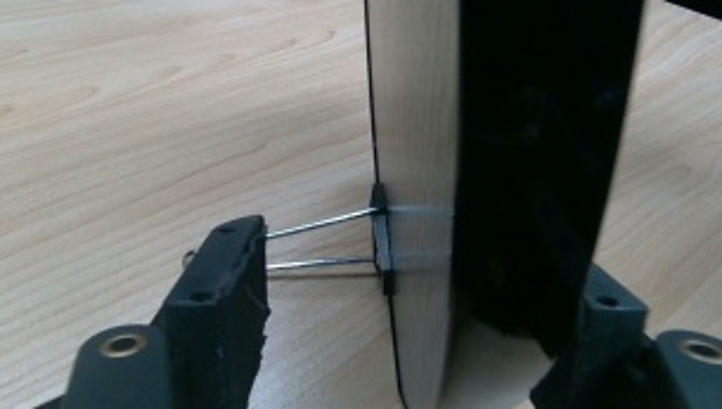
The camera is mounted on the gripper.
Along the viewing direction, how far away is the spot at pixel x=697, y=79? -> 38.2 cm
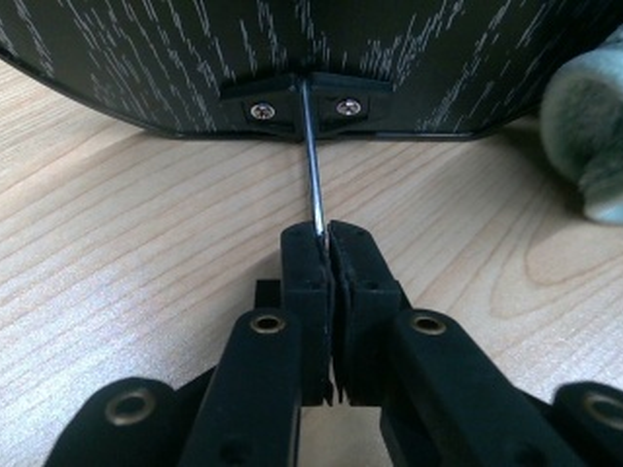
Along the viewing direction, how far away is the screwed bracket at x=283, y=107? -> 9.9 cm
